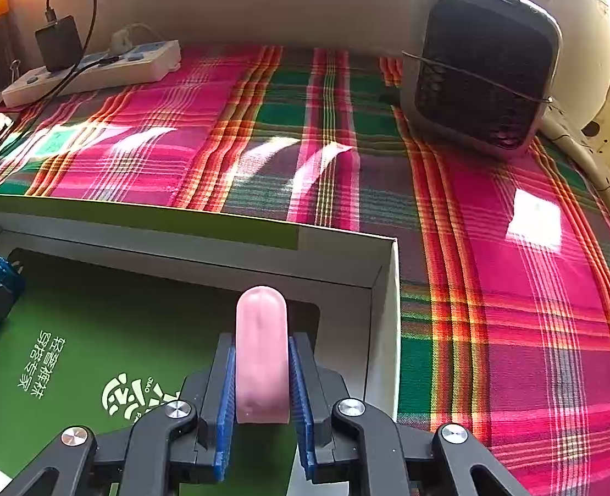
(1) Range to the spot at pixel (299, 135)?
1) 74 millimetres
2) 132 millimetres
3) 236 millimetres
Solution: 3) 236 millimetres
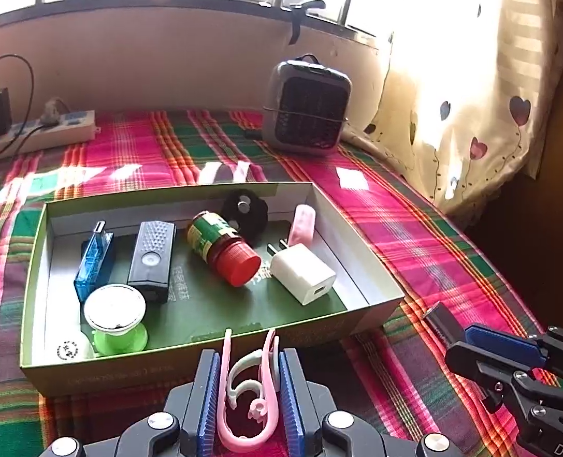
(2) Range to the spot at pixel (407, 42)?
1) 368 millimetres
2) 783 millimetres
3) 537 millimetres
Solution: 3) 537 millimetres
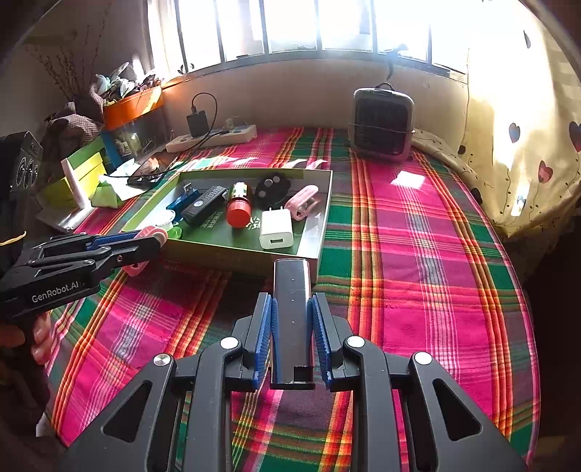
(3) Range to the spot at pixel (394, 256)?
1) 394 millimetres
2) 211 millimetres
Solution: 2) 211 millimetres
